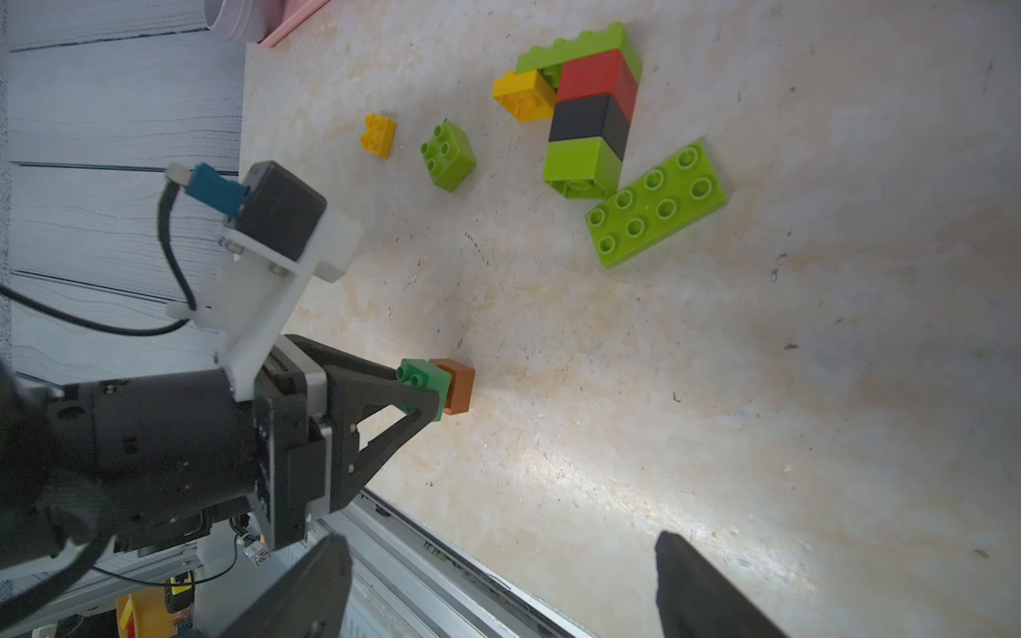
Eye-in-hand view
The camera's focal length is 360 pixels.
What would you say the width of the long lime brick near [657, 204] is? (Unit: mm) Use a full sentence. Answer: The real-world width of the long lime brick near [657, 204] is close to 33 mm.
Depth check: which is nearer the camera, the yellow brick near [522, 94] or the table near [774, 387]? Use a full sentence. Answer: In the comparison between the yellow brick near [522, 94] and the table near [774, 387], the closer to the camera is the table.
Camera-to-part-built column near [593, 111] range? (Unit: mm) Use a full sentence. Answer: The distance from the camera to the part-built column near [593, 111] comes out to 179 mm.
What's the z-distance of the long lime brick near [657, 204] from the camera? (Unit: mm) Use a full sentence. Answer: The estimated depth of the long lime brick near [657, 204] from the camera is 176 mm.
